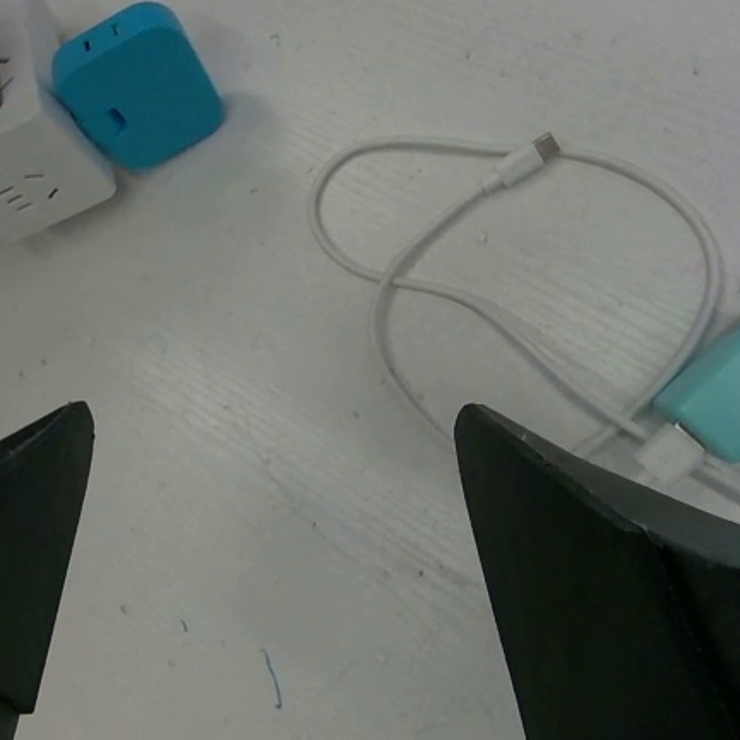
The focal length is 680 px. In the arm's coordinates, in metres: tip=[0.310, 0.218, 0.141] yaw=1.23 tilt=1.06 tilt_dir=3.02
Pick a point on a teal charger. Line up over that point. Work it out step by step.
Teal charger: pixel (131, 79)
Where the gripper would land: (392, 426)
Error right in the image ~ -0.087 m
Error up in the image ~ 0.134 m
Image right, in the arm's axes = (cos(yaw), sin(yaw)) = (cos(1.23), sin(1.23)) = (0.334, 0.942)
Image up, in the arm's axes = (-sin(yaw), cos(yaw)) = (-0.942, 0.334)
Move = error right * image right + error up * image up = -0.087 * (0.334, 0.942) + 0.134 * (-0.942, 0.334) = (-0.155, -0.037) m
Target = tip + move = (0.310, 0.218) + (-0.155, -0.037) = (0.155, 0.181) m
Distance to move = sqrt((-0.155)**2 + (-0.037)**2) = 0.159 m
Lined up already (within 0.02 m)? 0.159 >= 0.02, so no
